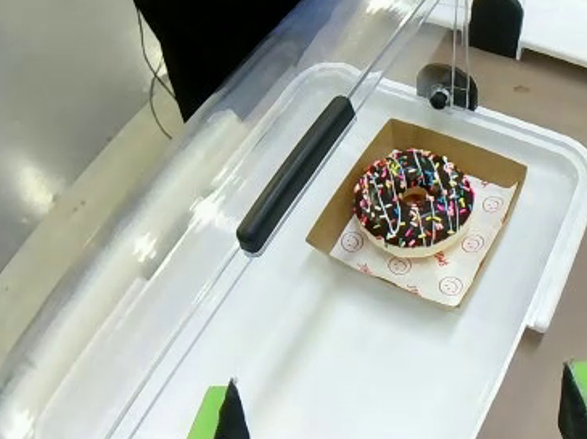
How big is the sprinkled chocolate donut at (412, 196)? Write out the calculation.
Actual size ≈ 8.9 cm
Opposite edges: (372, 166), (454, 240)
Size in pixels = √((454 - 372)² + (240 - 166)²) = 110 px
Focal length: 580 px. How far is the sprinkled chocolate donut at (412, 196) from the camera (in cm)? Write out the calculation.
Distance = focal length × actual size / size in pixels = 580 × 8.9 / 110 = 46.9 cm
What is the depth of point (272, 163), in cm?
29.3
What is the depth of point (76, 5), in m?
2.244
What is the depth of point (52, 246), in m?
1.559
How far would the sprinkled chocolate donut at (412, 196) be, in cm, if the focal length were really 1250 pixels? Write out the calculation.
Distance = focal length × actual size / size in pixels = 1250 × 8.9 / 110 = 101.1 cm
